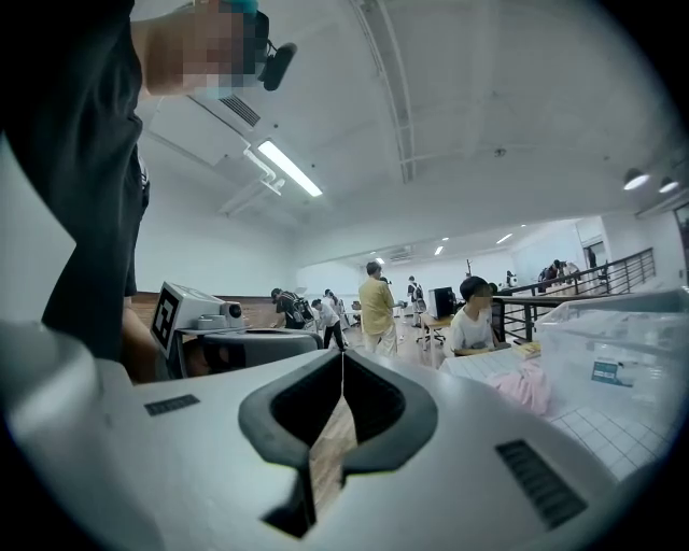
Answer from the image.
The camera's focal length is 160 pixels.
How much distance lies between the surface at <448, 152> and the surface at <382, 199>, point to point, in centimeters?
150.8 cm
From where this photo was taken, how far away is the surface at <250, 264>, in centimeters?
277.2 cm
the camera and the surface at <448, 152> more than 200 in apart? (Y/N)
N
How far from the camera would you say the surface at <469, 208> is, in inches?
97.2 in
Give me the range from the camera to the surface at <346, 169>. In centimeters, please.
257.7 cm
